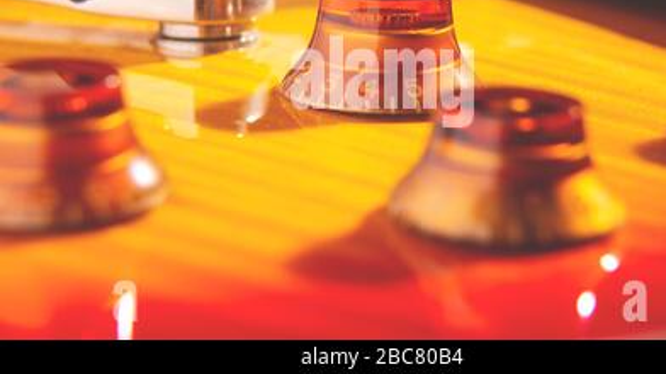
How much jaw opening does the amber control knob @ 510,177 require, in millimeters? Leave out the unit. 23
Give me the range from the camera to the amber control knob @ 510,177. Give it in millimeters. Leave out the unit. 197
